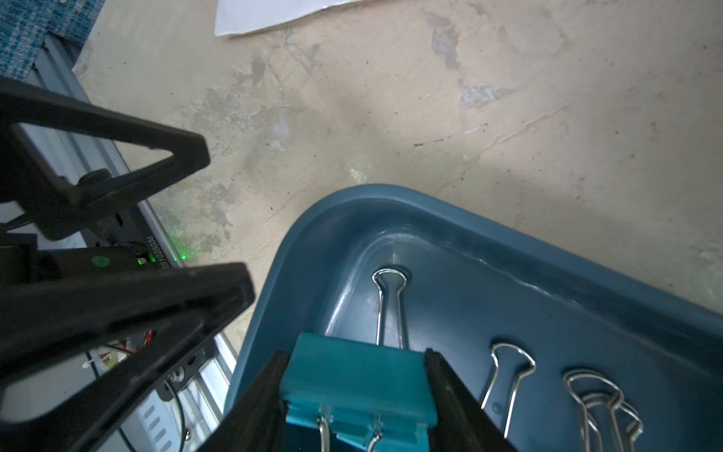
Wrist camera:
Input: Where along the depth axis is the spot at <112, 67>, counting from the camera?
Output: 10.7 inches.
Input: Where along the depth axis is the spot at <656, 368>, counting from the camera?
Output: 4.7 inches.
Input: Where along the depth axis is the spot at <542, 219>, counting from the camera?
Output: 5.4 inches.
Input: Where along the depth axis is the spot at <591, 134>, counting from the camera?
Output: 5.1 inches.
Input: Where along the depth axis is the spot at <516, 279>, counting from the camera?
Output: 5.5 inches.
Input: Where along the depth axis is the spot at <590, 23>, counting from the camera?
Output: 5.1 inches.
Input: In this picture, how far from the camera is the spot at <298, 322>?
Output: It's roughly 5.9 inches from the lens.
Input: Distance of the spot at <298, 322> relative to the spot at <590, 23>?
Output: Somewhere around 8.6 inches.
